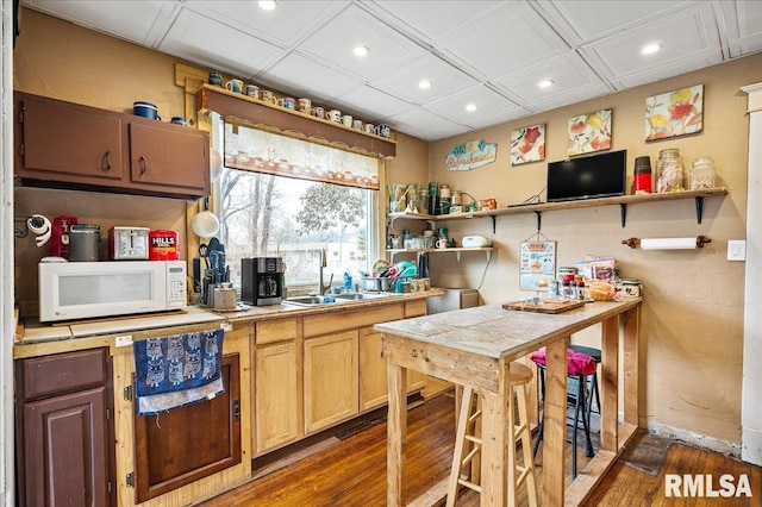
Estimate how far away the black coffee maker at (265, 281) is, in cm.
245.9
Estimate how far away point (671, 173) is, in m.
2.52
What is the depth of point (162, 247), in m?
2.10
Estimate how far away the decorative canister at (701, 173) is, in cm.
239.8
